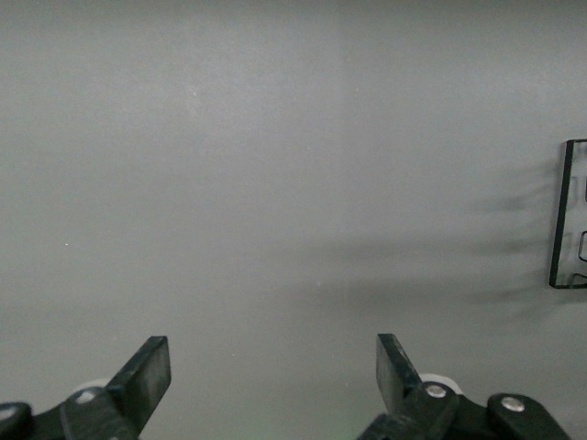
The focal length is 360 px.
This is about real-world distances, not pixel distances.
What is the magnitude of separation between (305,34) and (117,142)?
30.7cm

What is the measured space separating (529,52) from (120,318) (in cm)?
72.3

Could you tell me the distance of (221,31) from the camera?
48.3 centimetres

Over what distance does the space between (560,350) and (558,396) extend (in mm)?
84

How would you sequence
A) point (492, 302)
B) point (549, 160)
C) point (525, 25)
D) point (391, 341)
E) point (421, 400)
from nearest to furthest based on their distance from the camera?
point (421, 400)
point (391, 341)
point (525, 25)
point (549, 160)
point (492, 302)

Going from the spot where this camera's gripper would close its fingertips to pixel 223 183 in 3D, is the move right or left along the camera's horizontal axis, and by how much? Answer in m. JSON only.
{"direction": "left", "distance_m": 0.097}

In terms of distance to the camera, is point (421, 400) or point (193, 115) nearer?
point (421, 400)

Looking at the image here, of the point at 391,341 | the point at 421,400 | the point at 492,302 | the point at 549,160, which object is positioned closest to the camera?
the point at 421,400

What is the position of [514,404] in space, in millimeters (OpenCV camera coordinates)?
(58, 48, 94)

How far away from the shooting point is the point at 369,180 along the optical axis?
0.52m

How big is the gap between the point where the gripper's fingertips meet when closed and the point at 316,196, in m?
0.38

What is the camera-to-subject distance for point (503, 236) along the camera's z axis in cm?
54.0

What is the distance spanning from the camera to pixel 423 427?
0.09 m

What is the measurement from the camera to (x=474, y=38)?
485 mm

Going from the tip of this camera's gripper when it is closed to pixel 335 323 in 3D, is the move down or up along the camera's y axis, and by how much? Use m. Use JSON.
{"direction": "down", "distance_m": 0.096}

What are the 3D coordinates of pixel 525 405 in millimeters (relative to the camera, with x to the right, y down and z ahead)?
(61, 48, 93)

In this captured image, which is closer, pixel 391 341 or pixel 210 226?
pixel 391 341

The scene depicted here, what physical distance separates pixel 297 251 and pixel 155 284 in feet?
0.75

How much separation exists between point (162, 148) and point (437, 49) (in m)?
0.41

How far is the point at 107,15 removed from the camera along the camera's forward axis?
0.48 meters

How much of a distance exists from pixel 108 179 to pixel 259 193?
22.3cm

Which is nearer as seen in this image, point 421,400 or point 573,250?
point 421,400

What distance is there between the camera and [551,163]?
20.42 inches

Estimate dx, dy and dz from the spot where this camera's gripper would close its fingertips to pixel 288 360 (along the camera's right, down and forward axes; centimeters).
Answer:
(-0.3, 16.1, 41.4)

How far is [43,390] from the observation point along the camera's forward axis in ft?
1.93

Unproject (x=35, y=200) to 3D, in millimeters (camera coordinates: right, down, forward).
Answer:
(-390, -35, 527)

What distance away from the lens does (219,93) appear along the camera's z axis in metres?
0.50
